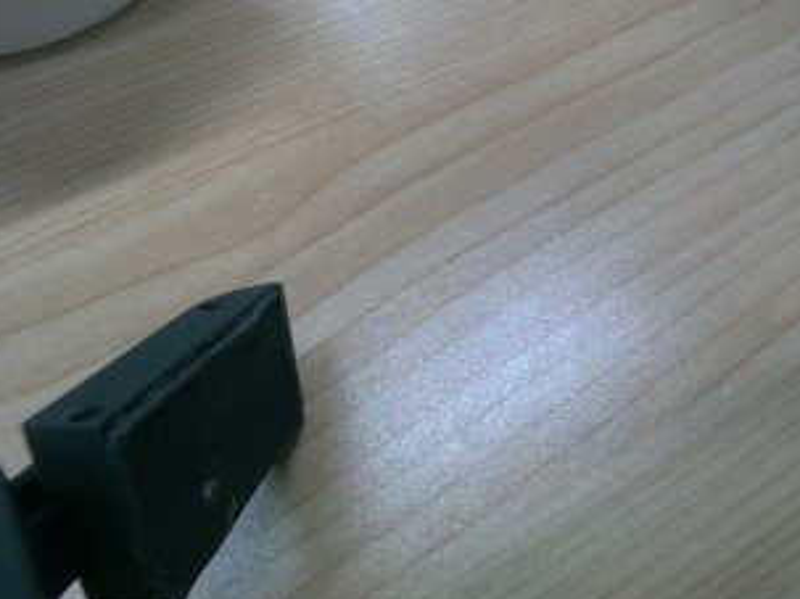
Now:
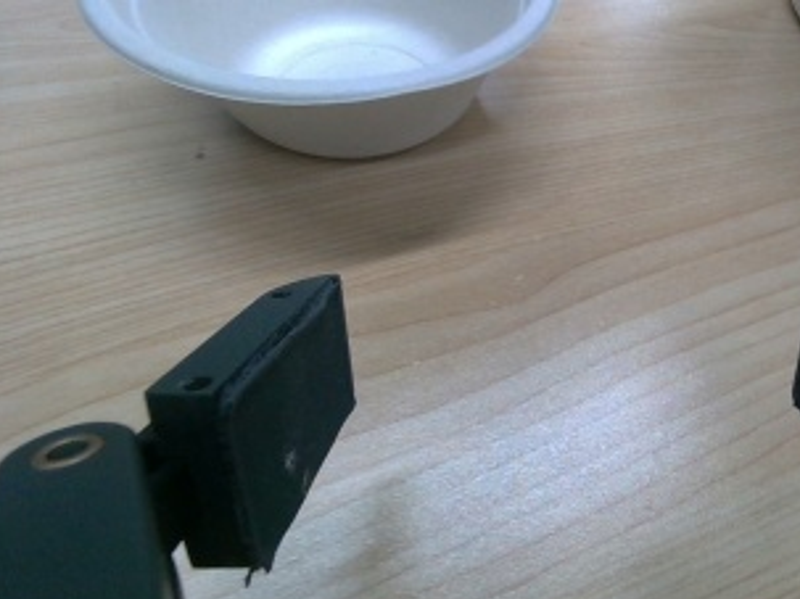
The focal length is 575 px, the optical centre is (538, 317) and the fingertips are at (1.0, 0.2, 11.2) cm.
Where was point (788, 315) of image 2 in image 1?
[667, 182]
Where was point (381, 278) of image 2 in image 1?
[56, 235]
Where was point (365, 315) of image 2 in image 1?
[29, 297]
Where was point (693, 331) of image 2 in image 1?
[524, 231]
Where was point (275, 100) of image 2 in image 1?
out of view
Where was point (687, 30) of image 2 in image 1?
out of view
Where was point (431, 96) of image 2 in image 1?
out of view
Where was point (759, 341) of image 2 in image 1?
[623, 230]
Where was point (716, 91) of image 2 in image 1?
out of view
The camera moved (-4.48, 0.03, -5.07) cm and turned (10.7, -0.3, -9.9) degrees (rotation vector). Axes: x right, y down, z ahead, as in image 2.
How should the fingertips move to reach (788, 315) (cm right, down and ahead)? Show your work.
Same point in image 1: (667, 182)
Lens distortion: small
With the camera's turn undone = (667, 182) rotated by (-10.7, 0.3, 9.9) degrees = (679, 315)
Disparity in x = 679 - 788 = -109 px
Pixels from centre = 679 - 538 = 141 px
Depth = (focal length * move right - pixels from centre * move ahead) / disparity = (575 * (-4.48) - 141 * (-5.07)) / (-109) = (-2576 - (-714.87)) / (-109) = -1861.13 / (-109) = 17.1 cm
Right of the camera = (x - centre x) * depth / focal length = (788 - 538) * 17.1 / 575 = 7.4 cm
Down from the camera = (y - centre y) * depth / focal length = (315 - 317) * 17.1 / 575 = -0.1 cm
Offset = (right, down, depth) - fingertips = (7.4, -0.1, 17.1) - (1.0, 0.2, 11.2) = (6.4, -0.3, 5.9) cm
Between the fingers? no
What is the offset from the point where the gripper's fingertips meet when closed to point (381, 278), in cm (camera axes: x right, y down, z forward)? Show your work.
Same point in image 1: (56, 235)
Lens distortion: small
With the camera's turn undone = (56, 235) rotated by (-10.7, 0.3, 9.9) degrees = (83, 263)
Disparity in x = 83 - 381 = -298 px
Pixels from centre = 83 - 538 = -455 px
Depth = (focal length * move right - pixels from centre * move ahead) / disparity = (575 * (-4.48) - (-455) * (-5.07)) / (-298) = (-2576 - 2306.85) / (-298) = -4882.85 / (-298) = 16.4 cm
Right of the camera = (x - centre x) * depth / focal length = (381 - 538) * 16.4 / 575 = -4.5 cm
Down from the camera = (y - centre y) * depth / focal length = (278 - 317) * 16.4 / 575 = -1.1 cm
Offset = (right, down, depth) - fingertips = (-4.5, -1.1, 16.4) - (1.0, 0.2, 11.2) = (-5.5, -1.3, 5.2) cm
Between the fingers? no
